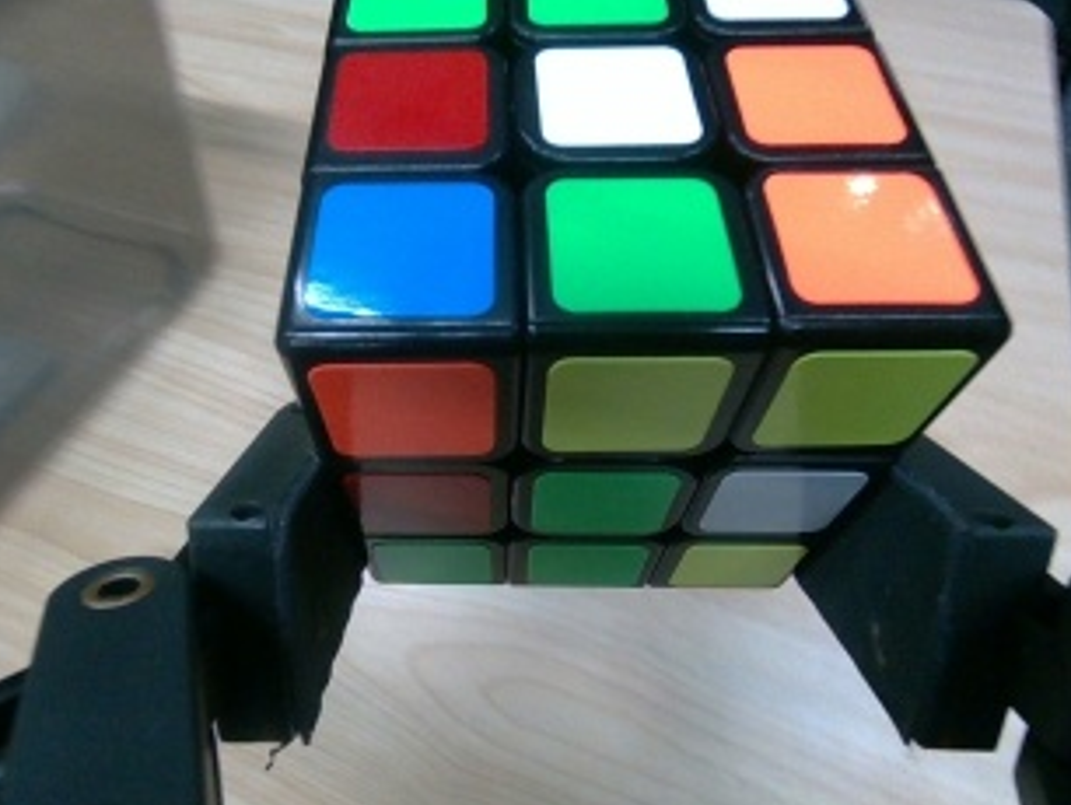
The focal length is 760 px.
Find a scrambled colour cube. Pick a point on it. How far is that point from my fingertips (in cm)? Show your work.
Where the fingertips would meet: pixel (562, 453), depth ≈ 11.2 cm
Scrambled colour cube: pixel (628, 267), depth ≈ 6.2 cm
Ahead = object depth - fingertip depth = 6.2 - 11.2 = -5.0 cm
Right of the fingertips ≈ 0.1 cm
Down from the fingertips ≈ -1.8 cm
Total distance = √(ahead² + right² + down²) = √((-5.0)² + 0.1² + (-1.8)²) = 5.3 cm
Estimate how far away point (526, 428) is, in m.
0.069
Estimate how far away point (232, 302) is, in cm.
28.0
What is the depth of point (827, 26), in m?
0.076
